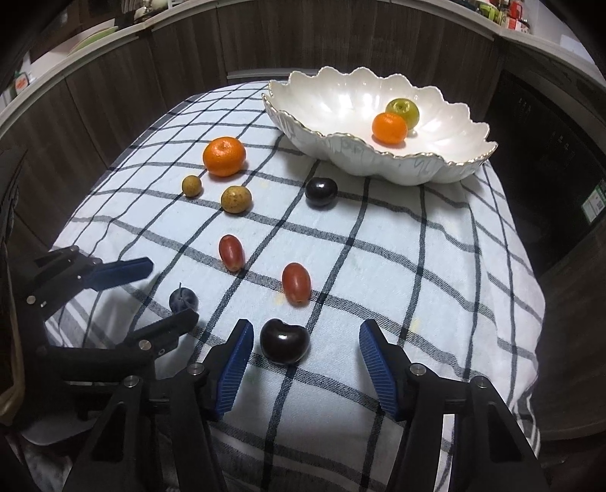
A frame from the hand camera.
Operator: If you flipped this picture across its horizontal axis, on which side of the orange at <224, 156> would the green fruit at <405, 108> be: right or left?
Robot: Right
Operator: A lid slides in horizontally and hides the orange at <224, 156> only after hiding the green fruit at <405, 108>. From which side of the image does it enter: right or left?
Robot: Right
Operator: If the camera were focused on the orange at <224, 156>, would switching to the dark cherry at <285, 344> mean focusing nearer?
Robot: Yes
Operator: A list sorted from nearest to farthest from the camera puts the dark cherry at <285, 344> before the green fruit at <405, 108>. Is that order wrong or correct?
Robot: Correct
